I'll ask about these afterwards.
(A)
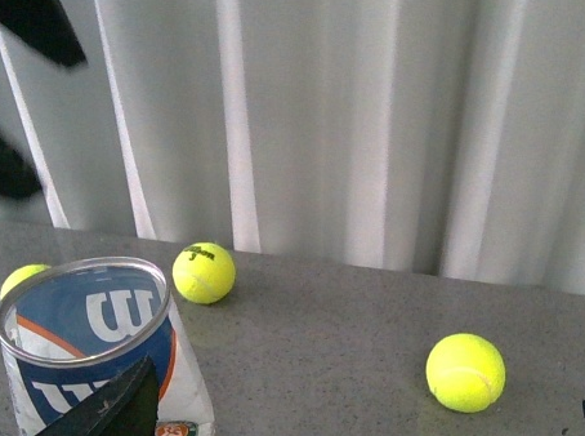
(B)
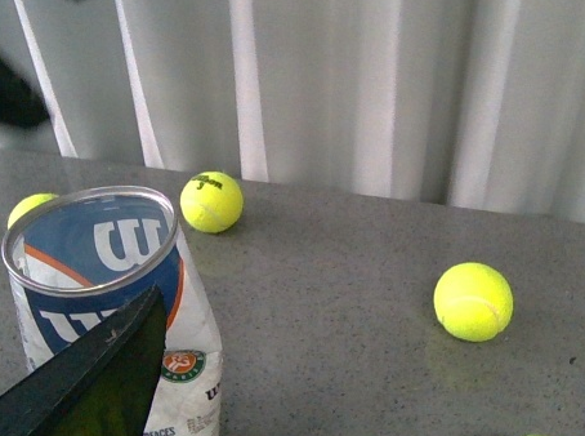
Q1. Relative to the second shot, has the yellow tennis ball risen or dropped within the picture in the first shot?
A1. dropped

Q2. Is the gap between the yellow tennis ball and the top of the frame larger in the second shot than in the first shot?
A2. no

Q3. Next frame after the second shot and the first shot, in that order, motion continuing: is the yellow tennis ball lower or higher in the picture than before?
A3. lower

